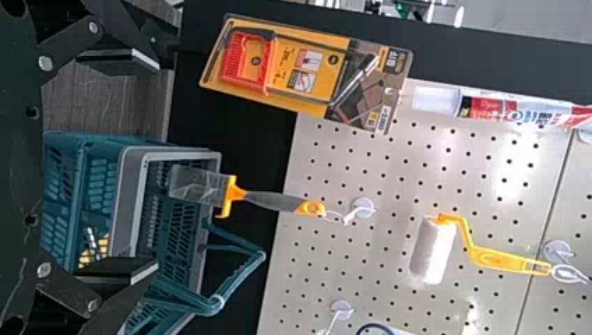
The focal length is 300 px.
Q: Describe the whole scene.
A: Painting tools hang in front of a light pegboard, including a small roller with a yellow handle, a brush-like tool with a grey and yellow handle, and a packaged set with a red tray. Teal and grey shopping baskets are at the left, and black gripper parts show along the left edge. A red, white and blue wrapped tube is at the upper right.
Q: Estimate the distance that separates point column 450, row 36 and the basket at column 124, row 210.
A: 21.5 inches
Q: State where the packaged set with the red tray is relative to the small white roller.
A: The packaged set is above and to the left of the white roller.
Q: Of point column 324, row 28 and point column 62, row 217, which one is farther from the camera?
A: point column 324, row 28
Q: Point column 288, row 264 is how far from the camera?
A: 20.5 inches
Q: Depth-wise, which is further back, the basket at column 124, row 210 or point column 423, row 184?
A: point column 423, row 184
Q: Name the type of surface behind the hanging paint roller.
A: A light-coloured pegboard with holes
